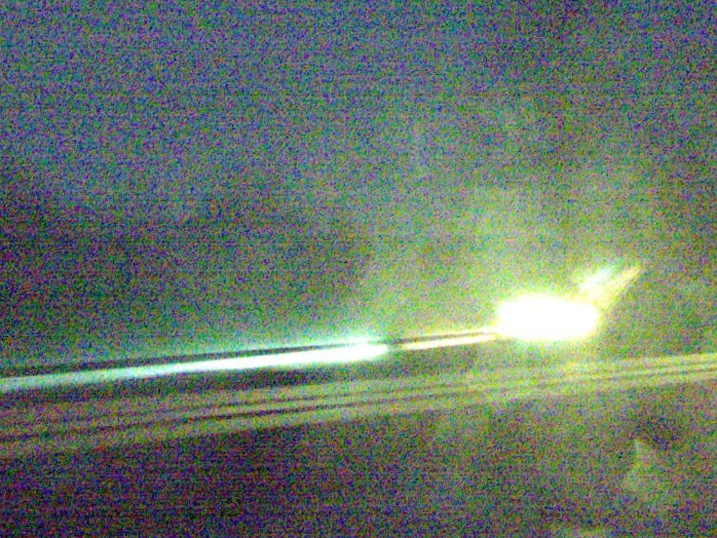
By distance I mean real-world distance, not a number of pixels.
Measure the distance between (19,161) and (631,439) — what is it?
174 feet

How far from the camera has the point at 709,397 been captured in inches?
482

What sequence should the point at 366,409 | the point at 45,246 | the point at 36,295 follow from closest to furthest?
the point at 366,409
the point at 45,246
the point at 36,295

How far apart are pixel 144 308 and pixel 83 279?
649cm

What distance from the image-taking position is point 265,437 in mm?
10444

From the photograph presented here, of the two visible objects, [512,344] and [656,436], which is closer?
[656,436]

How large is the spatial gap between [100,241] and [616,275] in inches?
1438

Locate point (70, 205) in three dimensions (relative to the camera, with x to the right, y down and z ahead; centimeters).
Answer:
(-1805, -381, 6115)

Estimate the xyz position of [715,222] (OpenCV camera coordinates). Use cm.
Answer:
(1576, -196, 4237)

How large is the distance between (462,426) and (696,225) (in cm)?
3450

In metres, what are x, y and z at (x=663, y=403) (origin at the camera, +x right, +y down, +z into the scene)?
(3.56, 1.50, 11.16)

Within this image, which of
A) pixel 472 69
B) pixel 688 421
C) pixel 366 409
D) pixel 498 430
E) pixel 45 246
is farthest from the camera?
pixel 45 246

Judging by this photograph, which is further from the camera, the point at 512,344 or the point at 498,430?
the point at 512,344

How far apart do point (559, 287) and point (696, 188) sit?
7.29 meters

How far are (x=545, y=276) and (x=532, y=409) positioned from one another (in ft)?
96.8

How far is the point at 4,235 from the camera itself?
5838 centimetres

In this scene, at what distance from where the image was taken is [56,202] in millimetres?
60122

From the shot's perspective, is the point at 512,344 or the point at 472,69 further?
the point at 512,344

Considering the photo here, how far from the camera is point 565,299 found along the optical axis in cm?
4361

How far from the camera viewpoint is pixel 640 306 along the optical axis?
39.4m

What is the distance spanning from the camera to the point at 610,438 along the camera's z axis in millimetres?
9115

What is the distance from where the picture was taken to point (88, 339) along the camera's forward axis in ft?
198

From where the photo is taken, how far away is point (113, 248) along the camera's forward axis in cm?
6368
